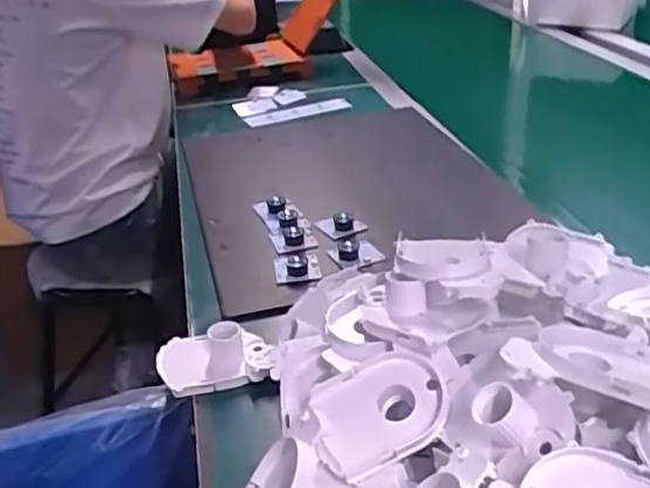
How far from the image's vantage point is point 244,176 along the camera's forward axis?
108.2 centimetres

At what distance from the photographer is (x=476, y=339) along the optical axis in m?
0.459

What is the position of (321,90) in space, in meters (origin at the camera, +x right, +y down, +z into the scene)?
(-0.006, -0.248, 1.142)

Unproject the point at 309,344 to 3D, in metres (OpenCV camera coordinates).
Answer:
(-0.011, 0.071, 0.496)

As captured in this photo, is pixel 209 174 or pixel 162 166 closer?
pixel 209 174

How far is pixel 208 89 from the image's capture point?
120.9 centimetres

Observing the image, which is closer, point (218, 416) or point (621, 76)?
point (218, 416)

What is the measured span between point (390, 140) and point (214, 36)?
330 mm

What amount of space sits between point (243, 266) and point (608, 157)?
118.1 centimetres

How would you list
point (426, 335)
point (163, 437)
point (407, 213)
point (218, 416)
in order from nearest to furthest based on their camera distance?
point (426, 335)
point (218, 416)
point (163, 437)
point (407, 213)

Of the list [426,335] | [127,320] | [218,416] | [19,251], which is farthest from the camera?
[127,320]

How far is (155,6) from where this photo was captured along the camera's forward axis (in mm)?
972

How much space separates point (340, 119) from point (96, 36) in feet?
1.242

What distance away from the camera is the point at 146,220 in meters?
1.176

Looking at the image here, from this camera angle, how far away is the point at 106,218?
3.731 ft

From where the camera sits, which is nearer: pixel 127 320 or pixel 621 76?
pixel 621 76

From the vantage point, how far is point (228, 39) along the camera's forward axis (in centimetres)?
121.3

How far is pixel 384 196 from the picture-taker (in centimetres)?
120.1

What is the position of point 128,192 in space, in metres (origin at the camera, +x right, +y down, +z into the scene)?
(-0.319, -0.085, 1.149)

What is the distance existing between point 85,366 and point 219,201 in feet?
2.498

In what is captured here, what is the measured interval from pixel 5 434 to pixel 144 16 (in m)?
0.587

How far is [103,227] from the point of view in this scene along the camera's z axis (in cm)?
114.3

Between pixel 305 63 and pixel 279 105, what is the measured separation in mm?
123
